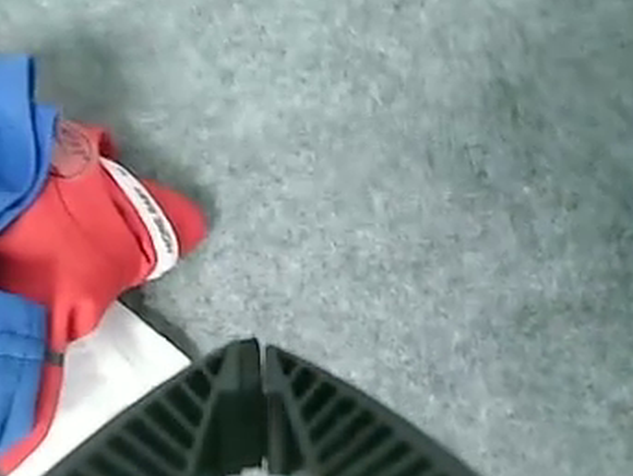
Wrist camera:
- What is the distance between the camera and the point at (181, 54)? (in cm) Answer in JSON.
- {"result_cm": 32.5}
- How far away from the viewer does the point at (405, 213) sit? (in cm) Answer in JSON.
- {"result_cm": 30.5}
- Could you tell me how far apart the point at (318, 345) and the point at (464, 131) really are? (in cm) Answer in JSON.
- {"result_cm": 9.5}
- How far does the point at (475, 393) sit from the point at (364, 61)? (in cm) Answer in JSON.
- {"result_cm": 12.9}
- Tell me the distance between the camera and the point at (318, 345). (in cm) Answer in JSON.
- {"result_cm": 30.4}
